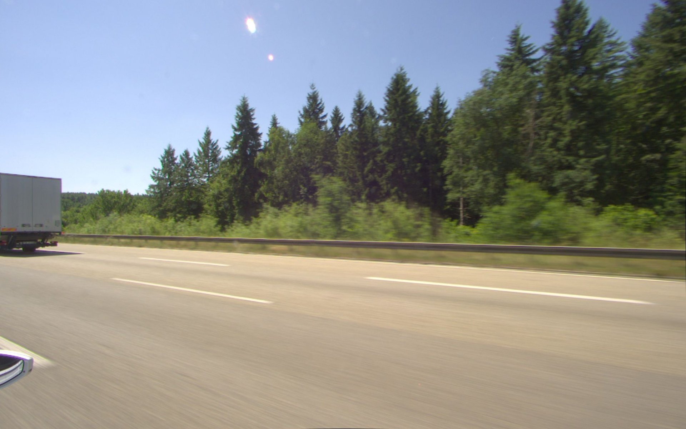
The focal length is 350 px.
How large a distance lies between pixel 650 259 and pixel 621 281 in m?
1.91

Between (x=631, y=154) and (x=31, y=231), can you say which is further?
(x=631, y=154)

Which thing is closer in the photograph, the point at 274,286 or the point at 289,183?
the point at 274,286

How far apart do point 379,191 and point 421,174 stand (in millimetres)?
6163

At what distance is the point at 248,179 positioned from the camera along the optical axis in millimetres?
65873

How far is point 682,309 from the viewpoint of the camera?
21.0 ft

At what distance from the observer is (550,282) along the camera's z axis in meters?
9.57

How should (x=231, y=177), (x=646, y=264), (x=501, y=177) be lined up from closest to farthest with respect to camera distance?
(x=646, y=264), (x=501, y=177), (x=231, y=177)

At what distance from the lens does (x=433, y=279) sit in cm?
989

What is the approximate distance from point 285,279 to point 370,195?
41.0 m

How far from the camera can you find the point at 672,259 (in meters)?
10.4

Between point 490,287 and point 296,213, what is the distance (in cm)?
1875

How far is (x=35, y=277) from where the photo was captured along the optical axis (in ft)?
33.2

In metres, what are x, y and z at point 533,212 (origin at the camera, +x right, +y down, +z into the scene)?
(9.82, -0.41, 18.11)

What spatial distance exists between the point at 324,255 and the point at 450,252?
5866mm

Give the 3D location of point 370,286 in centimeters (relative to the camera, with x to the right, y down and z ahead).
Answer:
(68, 158, 883)

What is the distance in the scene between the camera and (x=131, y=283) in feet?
29.7

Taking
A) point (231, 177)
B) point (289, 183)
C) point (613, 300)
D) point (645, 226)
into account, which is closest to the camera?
point (613, 300)

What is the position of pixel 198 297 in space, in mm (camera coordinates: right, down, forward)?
(-3068, 1552, 7413)

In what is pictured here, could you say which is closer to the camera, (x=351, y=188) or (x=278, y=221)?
(x=278, y=221)

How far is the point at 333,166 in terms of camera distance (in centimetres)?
6080

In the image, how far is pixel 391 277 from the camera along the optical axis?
402 inches

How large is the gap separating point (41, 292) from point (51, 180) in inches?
550
